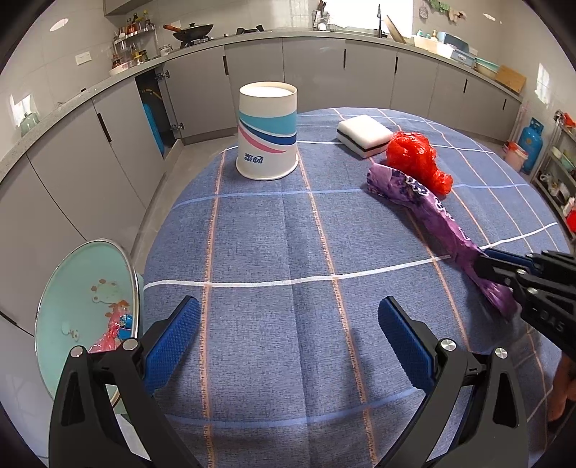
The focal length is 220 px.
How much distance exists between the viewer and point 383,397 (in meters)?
0.097

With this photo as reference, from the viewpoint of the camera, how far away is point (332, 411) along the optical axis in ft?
0.307

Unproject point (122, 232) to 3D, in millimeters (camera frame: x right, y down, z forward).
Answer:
(-721, -20, 771)

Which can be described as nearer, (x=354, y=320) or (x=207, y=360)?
(x=207, y=360)

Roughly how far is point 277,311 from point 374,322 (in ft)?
0.213

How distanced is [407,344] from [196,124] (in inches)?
69.78

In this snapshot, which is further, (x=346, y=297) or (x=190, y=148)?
(x=190, y=148)

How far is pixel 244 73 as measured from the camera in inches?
46.32

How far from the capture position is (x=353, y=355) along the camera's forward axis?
0.384 feet

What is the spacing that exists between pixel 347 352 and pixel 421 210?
0.135m

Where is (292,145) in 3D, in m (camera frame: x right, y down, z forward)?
(0.004, -0.091, 0.207)

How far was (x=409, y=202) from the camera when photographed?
18.1 cm

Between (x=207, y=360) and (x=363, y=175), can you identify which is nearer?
(x=207, y=360)

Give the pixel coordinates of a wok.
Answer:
(192,30)

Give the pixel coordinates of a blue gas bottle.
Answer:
[531, 143]

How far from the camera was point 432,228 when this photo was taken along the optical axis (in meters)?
0.169

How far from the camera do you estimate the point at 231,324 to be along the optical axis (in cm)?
12.6

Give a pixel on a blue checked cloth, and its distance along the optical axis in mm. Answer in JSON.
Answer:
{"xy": [288, 234], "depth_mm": 177}

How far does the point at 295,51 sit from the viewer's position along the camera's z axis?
1.085 m

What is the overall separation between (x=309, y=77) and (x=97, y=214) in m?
1.486
